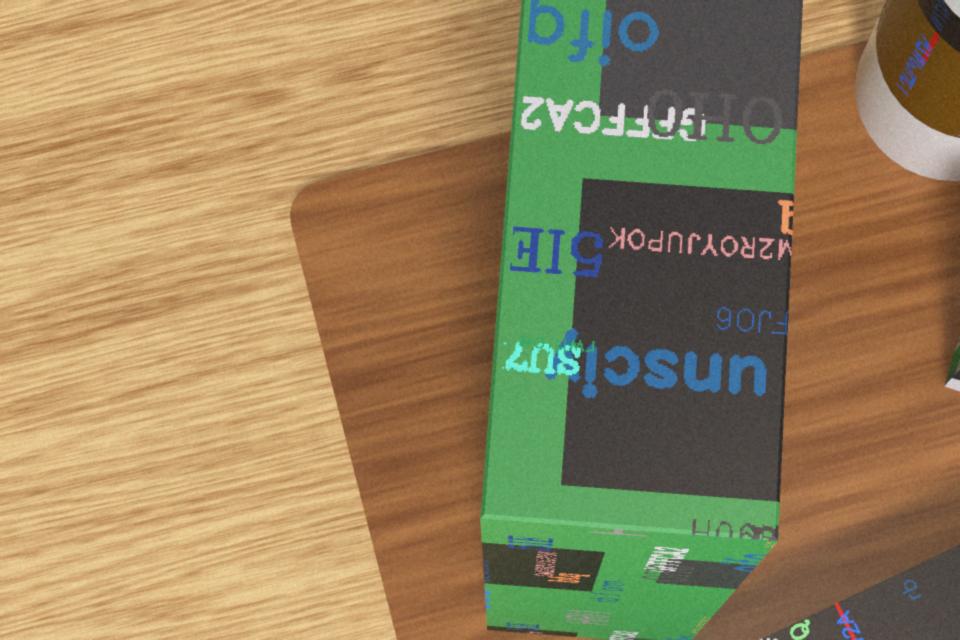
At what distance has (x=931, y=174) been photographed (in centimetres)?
68.3

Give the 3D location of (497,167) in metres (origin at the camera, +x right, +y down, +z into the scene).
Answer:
(0.006, -0.048, 0.688)

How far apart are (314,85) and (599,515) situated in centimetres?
29.4

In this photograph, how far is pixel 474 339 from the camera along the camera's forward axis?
675mm

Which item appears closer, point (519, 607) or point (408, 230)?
point (519, 607)

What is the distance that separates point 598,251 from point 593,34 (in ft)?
0.16

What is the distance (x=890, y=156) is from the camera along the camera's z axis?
0.69 metres

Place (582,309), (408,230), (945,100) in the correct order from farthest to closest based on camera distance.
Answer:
(408,230) → (945,100) → (582,309)

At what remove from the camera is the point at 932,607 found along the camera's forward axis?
0.64 meters

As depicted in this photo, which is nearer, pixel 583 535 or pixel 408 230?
pixel 583 535

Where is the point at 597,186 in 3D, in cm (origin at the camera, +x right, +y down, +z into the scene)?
(2.4, -2.8, 45.4)

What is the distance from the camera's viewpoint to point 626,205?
45.3cm

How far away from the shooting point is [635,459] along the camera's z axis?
17.31 inches

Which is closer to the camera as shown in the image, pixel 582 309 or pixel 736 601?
pixel 582 309

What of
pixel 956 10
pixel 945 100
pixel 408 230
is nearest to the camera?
pixel 956 10

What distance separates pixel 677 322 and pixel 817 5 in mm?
283

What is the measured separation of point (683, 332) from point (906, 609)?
224mm

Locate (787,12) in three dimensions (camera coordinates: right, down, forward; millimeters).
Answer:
(65, -65, 462)

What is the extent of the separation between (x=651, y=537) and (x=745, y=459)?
25mm

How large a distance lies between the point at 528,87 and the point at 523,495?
8.7cm

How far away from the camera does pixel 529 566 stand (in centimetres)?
50.4

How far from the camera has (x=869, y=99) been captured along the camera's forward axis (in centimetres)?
67.5

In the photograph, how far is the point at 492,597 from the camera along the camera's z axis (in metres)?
0.57
